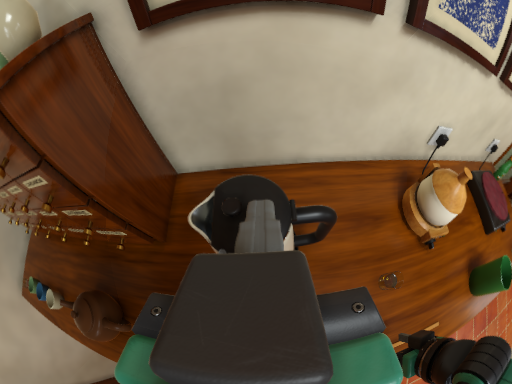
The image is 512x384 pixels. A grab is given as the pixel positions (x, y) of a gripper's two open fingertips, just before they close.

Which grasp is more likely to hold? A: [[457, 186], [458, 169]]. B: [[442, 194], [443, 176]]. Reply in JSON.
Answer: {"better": "A", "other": "slips"}

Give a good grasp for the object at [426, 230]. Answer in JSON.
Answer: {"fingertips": [[456, 167], [469, 193]]}

